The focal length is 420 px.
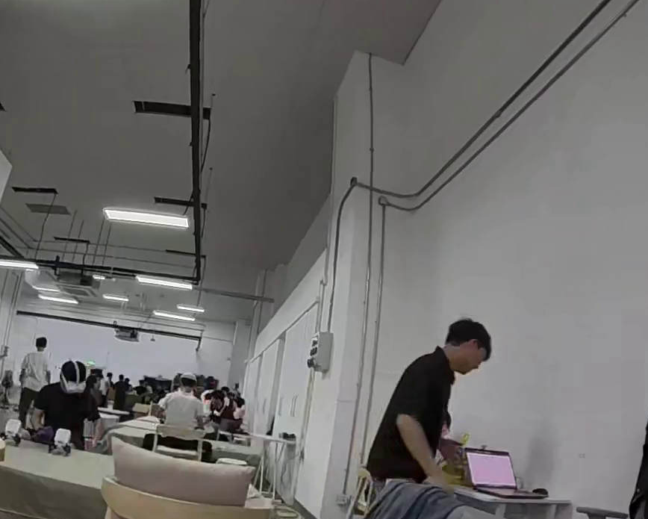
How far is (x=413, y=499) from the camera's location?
80.0 cm

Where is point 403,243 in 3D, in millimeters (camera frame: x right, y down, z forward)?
(797, -181, 4294)

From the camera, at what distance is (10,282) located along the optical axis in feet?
20.910

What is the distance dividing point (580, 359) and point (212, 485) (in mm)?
1896

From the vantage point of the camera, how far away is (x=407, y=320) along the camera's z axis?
399.4 cm

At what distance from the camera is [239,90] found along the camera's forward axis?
573.4 centimetres

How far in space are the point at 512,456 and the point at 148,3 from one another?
5444mm

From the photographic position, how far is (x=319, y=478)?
11.690 ft

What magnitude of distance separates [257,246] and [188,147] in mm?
2752

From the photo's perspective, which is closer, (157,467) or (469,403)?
(157,467)

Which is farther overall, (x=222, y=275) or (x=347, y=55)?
(x=222, y=275)

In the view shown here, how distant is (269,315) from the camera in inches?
306.20

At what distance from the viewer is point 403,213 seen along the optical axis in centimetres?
442.1

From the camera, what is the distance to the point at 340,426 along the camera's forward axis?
3.581 m

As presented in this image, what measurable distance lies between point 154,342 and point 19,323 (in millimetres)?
2649

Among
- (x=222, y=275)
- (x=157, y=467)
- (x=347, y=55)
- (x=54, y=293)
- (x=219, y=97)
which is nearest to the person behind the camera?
(x=157, y=467)

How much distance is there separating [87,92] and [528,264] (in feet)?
19.813

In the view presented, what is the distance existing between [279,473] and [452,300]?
3134 millimetres

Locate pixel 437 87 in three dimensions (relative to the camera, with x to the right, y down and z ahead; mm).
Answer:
(1241, -1823, 4301)

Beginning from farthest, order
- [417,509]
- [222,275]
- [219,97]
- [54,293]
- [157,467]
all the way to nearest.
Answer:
[222,275] > [54,293] > [219,97] > [157,467] > [417,509]

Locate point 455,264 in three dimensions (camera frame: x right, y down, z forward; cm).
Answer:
(108.3, 0.7, 345.8)

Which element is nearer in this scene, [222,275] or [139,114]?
[139,114]

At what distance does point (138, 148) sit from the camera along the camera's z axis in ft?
22.624
